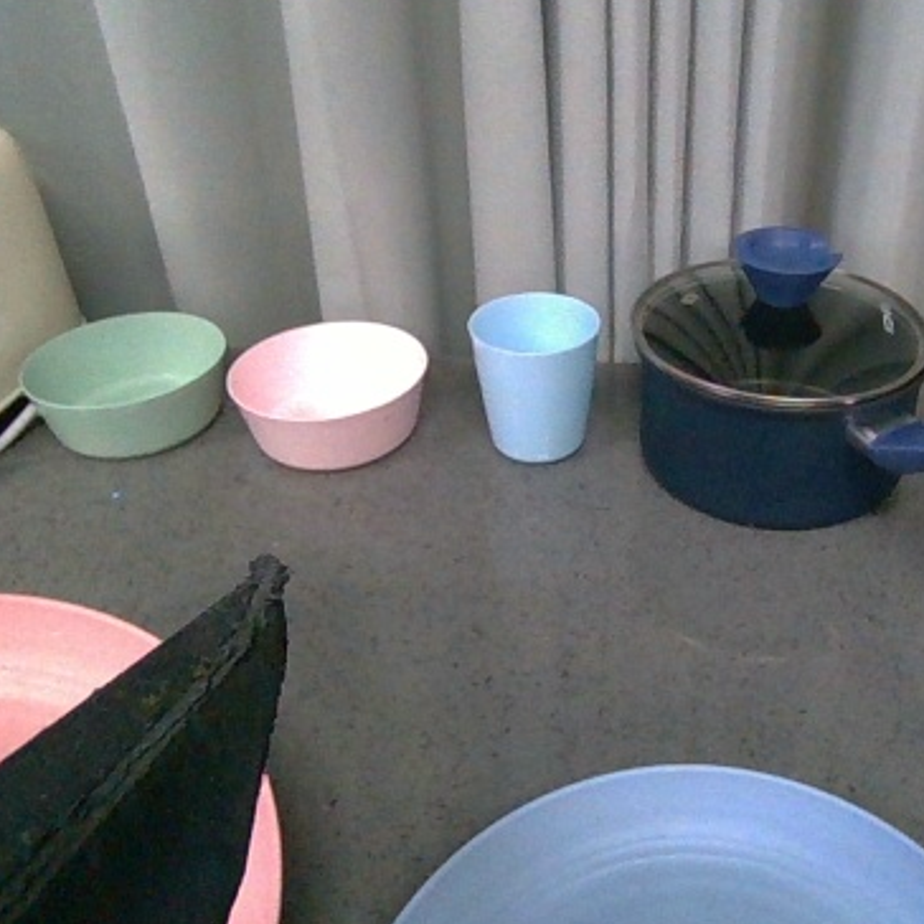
- Approach-axis distance from fingertips to the light blue plate at <691, 877>, please. Roughly is fine. Reply in plain English.
- Along the tool axis, the light blue plate at <691, 877> sits beyond the tool tip by 148 millimeters.
